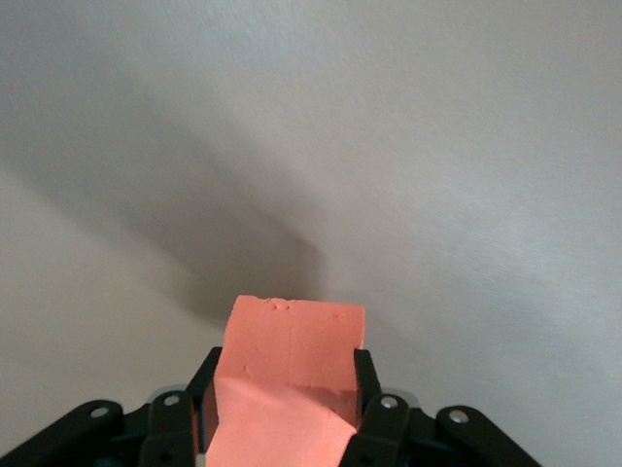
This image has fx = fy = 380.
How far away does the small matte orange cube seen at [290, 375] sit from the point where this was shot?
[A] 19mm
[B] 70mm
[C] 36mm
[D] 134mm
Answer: D
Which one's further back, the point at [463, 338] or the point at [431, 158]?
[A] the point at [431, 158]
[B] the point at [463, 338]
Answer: B
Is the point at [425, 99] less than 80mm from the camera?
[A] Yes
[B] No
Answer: B
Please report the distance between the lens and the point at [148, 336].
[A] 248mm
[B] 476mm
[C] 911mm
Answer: A
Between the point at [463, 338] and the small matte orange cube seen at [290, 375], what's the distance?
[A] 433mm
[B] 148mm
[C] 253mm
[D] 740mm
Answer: B
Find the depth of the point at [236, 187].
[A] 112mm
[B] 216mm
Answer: B
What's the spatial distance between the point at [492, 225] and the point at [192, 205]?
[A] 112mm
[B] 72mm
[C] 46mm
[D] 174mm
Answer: D
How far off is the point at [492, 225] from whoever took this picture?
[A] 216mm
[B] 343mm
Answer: A
